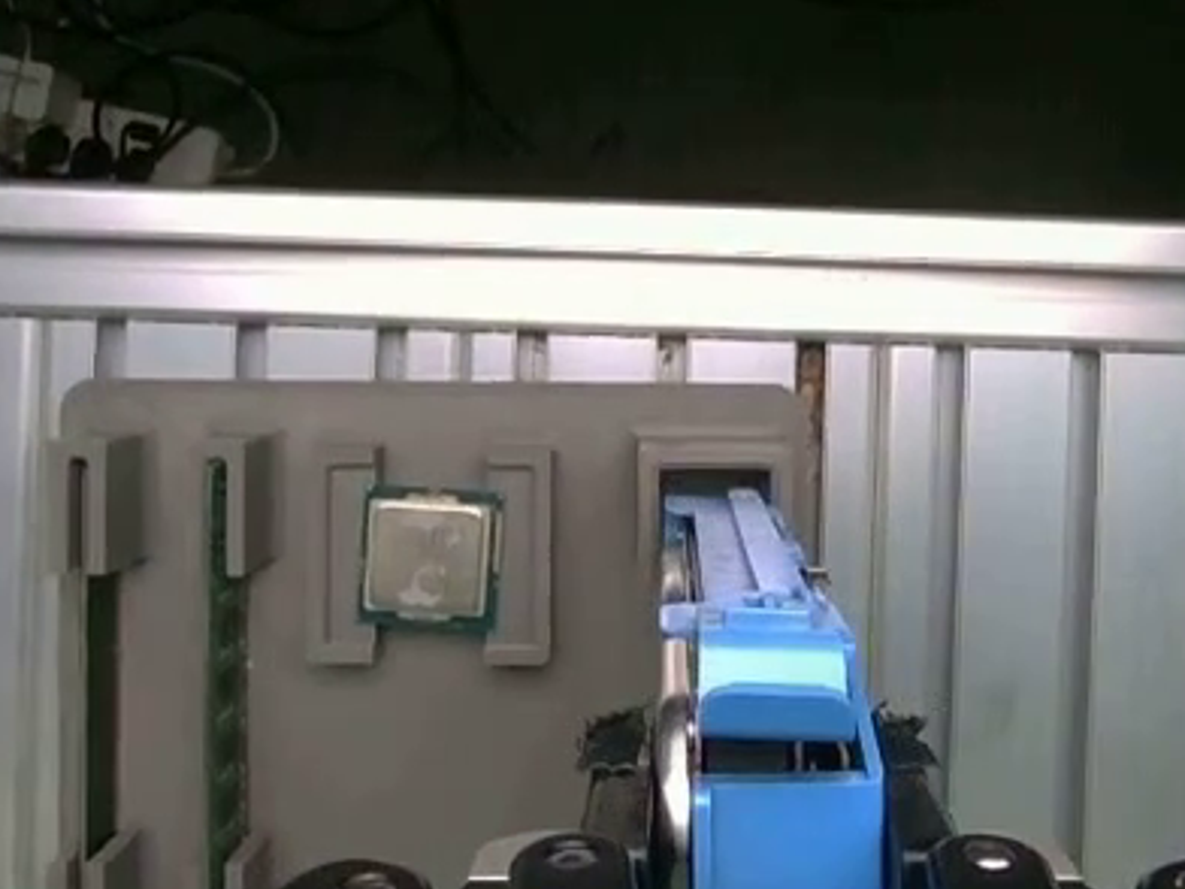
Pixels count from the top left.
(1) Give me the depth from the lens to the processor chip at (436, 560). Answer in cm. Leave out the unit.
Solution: 31.7
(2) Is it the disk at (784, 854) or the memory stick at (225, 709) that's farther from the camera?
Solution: memory stick
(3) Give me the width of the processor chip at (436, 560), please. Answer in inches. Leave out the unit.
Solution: 1.4
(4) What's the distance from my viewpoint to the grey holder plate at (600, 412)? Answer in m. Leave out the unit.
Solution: 0.331
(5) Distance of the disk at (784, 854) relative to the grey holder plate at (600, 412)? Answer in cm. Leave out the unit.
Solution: 20.9
